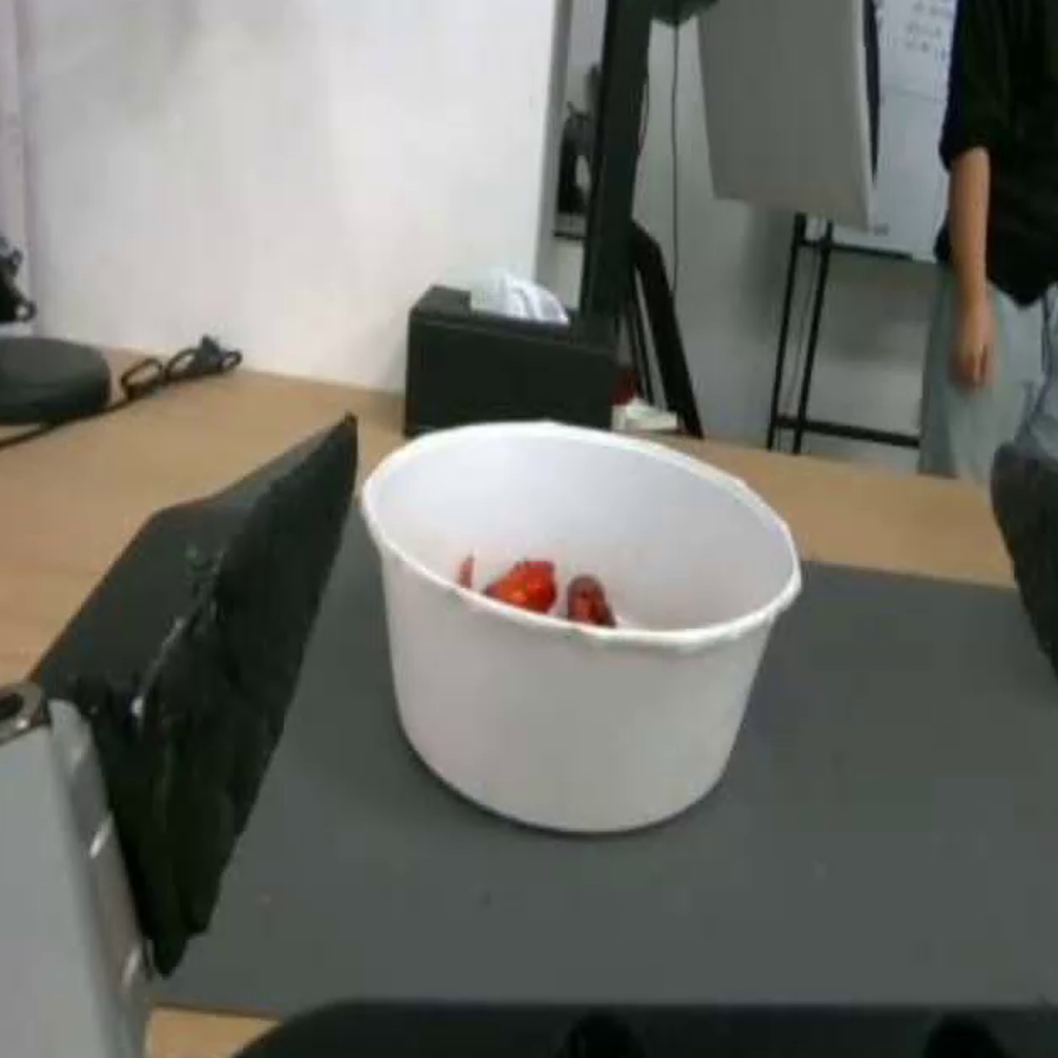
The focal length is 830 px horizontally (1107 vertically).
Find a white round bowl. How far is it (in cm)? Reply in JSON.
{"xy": [578, 648], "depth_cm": 35.2}
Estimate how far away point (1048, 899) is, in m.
0.40
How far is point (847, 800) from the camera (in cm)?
44.0
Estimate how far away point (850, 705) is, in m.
0.52
